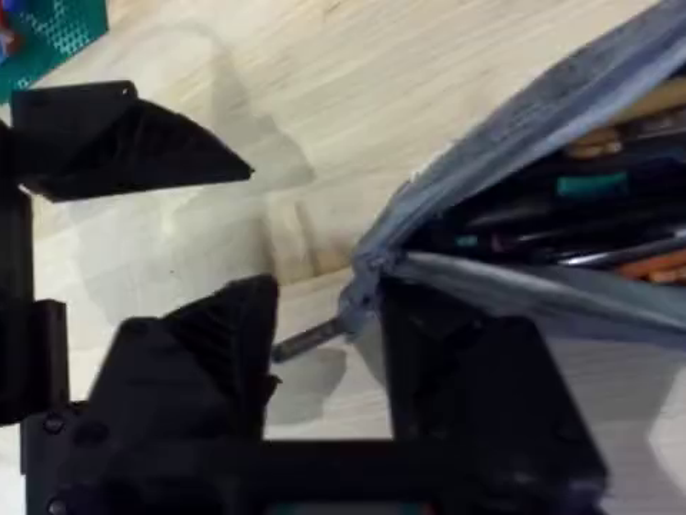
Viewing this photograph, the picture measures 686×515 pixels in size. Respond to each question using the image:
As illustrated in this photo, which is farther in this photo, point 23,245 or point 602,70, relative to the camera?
point 23,245

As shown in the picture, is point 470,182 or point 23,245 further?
point 23,245

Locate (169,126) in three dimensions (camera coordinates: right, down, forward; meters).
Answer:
(-0.078, -0.059, 0.232)

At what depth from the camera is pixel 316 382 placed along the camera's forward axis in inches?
11.66

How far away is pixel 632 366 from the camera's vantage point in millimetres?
220

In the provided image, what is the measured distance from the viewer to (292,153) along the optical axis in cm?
30.7

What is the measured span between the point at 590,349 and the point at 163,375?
0.180 meters

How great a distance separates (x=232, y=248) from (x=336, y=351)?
96mm

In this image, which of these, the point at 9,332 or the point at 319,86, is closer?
the point at 9,332

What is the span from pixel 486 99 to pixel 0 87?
1.461 feet

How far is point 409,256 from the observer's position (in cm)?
20.3

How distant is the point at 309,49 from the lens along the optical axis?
302 mm

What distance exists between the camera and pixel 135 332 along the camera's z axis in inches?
5.65

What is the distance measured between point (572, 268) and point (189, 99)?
26.8 centimetres

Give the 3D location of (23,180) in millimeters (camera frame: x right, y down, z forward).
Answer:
(-137, -33, 218)

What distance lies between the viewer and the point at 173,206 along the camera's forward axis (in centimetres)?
35.5

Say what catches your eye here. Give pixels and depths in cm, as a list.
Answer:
- bag (575, 245): 18.9 cm

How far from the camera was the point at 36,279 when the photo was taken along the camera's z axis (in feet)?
1.430
